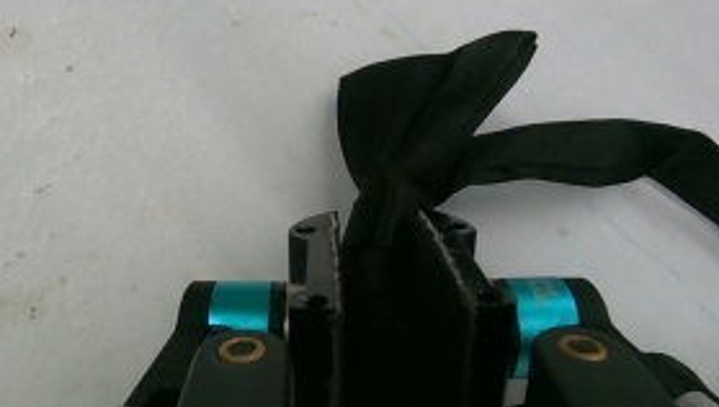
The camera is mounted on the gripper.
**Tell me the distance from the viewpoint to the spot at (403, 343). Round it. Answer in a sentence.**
The depth is 8 centimetres.

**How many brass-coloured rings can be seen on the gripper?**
There are two brass-coloured rings.

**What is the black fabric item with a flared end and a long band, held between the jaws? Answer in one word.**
Bowtie

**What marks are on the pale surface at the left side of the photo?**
Small scattered dark specks

